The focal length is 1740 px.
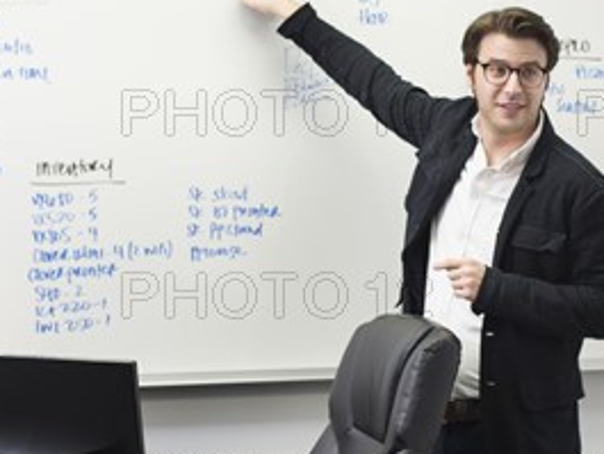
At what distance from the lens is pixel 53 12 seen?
4111 millimetres

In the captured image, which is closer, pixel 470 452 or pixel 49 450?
pixel 49 450

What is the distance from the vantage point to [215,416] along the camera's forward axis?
4.29 meters

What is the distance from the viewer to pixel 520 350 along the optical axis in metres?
3.78

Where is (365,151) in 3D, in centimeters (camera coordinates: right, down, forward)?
(16, -19, 436)

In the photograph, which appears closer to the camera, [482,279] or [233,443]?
[482,279]

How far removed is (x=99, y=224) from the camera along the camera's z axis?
4.16 meters

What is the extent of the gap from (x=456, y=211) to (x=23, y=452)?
4.61 feet

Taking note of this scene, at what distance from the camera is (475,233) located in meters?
3.89

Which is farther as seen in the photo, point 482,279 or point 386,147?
point 386,147

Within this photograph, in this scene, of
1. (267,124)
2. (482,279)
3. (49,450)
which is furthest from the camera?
(267,124)

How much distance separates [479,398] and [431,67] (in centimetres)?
99

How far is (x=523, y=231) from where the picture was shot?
12.4 ft

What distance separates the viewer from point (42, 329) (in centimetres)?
413

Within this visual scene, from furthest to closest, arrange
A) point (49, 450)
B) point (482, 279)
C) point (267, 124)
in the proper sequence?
point (267, 124), point (482, 279), point (49, 450)

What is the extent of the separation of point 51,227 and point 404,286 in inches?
33.3

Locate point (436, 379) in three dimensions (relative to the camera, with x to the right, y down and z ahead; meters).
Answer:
(0.25, 0.28, 3.24)

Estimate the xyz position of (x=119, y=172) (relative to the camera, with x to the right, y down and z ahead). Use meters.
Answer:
(-0.44, -0.13, 4.17)

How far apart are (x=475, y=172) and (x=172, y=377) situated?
36.1 inches

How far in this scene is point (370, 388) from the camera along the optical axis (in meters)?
3.39

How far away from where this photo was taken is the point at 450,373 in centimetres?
325

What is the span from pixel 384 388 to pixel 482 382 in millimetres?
517

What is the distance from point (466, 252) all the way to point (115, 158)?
0.89 meters
